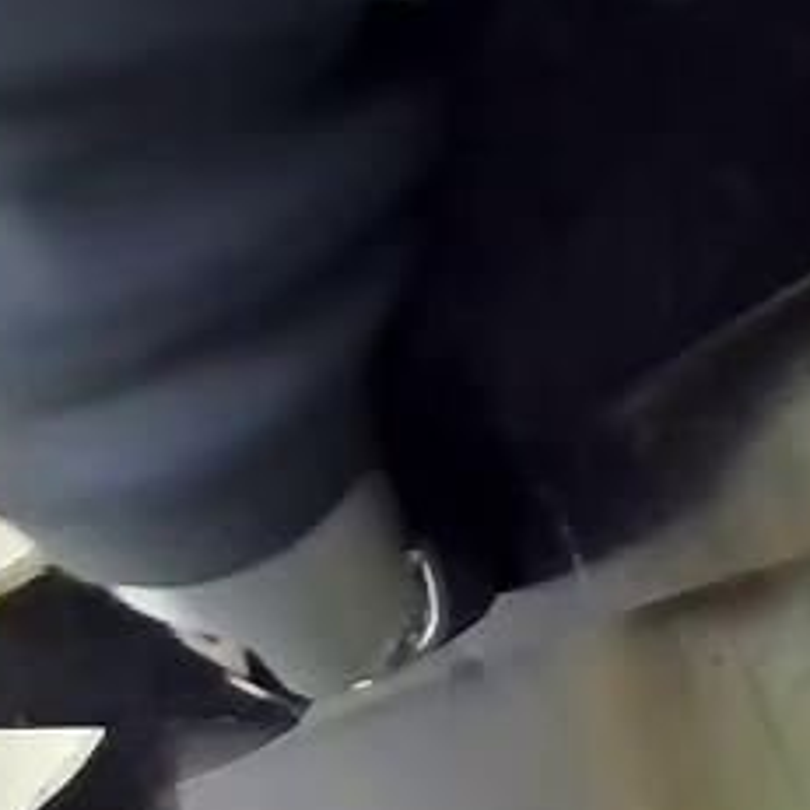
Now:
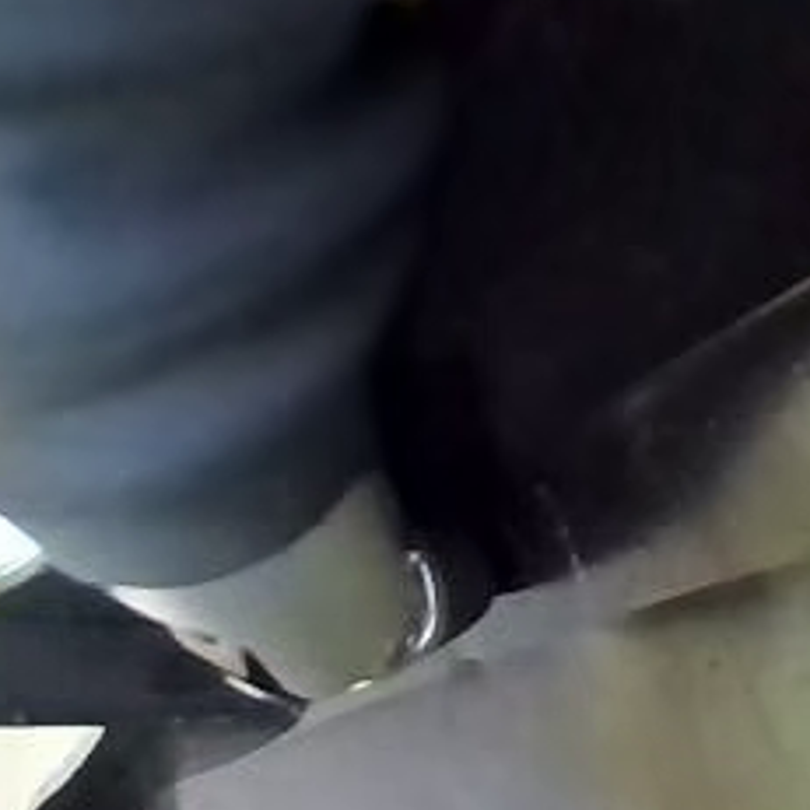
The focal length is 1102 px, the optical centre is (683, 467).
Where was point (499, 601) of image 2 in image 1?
on the gripper
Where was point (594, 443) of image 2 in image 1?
on the gripper
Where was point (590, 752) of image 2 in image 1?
moved
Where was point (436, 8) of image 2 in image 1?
on the gripper
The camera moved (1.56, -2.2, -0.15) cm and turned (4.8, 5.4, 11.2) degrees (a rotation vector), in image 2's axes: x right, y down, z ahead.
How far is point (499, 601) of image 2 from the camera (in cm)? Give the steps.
Same point in image 1: it moves with the camera, so can't triangulate
Depth by eye ≈ 10.4 cm
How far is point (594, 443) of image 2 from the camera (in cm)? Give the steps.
Same point in image 1: it moves with the camera, so can't triangulate
Depth by eye ≈ 9.2 cm
